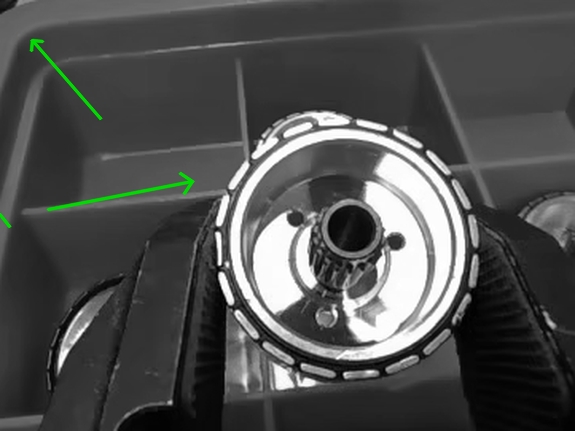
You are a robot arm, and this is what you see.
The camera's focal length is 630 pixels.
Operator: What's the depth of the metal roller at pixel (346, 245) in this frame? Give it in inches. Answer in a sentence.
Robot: Looking through the camera, the metal roller at pixel (346, 245) is about 3.4 inches away.
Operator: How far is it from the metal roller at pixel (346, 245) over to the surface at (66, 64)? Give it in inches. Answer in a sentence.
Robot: Measured point to point, the metal roller at pixel (346, 245) and the surface at (66, 64) are 4.4 inches apart.
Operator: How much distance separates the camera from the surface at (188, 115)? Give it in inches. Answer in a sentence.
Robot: From the look of it, the surface at (188, 115) is 7.1 inches from the camera.
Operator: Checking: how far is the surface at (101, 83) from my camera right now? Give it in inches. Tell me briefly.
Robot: The depth of the surface at (101, 83) is 6.6 inches.
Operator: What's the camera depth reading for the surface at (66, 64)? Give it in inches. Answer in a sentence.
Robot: The surface at (66, 64) appears at a camera distance of 6.4 inches.
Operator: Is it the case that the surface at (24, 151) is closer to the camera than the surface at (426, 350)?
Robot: no
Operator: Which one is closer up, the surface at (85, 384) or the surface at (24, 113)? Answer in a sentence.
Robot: In the comparison between the surface at (85, 384) and the surface at (24, 113), the closer to the camera is the surface at (85, 384).
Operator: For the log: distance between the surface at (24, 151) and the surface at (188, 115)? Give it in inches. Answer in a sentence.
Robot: From the surface at (24, 151) to the surface at (188, 115) it is 2.0 inches.
